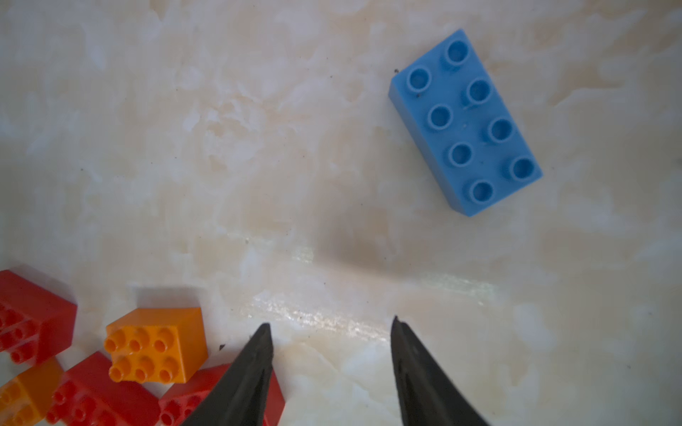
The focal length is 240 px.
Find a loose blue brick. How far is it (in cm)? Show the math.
Position in the image: (466, 121)
Opposite edges: (422, 56), (502, 199)
Span in the image = sqrt((502 - 422)^2 + (199 - 56)^2) = 164 px
Real span ≈ 6.4 cm
Depth = focal length * real span / span in the image = 240 * 6.4 / 164 = 9.4 cm
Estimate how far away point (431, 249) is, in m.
0.124
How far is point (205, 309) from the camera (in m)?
0.148
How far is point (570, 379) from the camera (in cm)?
12.0
